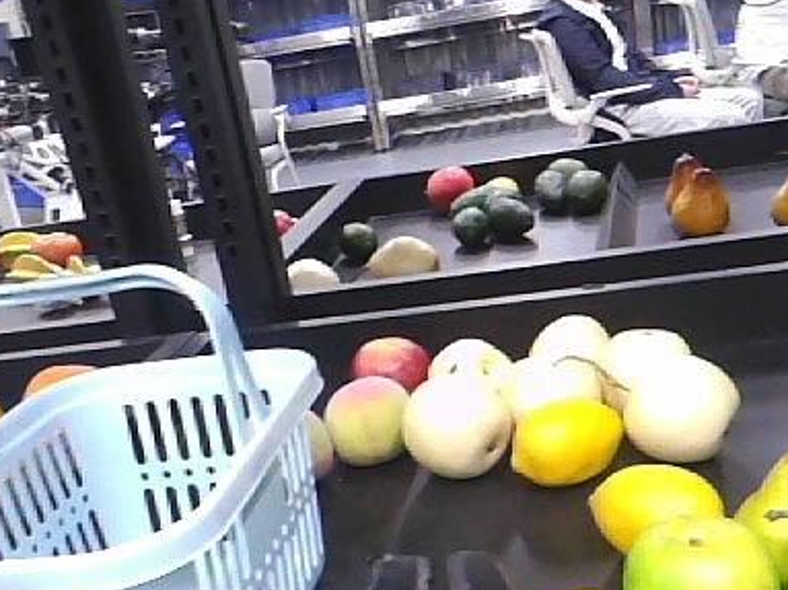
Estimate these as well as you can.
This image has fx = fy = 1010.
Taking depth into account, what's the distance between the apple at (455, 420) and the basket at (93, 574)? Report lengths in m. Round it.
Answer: roughly 0.37 metres
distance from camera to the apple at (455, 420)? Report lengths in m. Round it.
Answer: About 0.77 metres.
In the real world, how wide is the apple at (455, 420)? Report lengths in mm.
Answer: Around 83 millimetres across.
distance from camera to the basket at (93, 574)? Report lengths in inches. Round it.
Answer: About 17 inches.
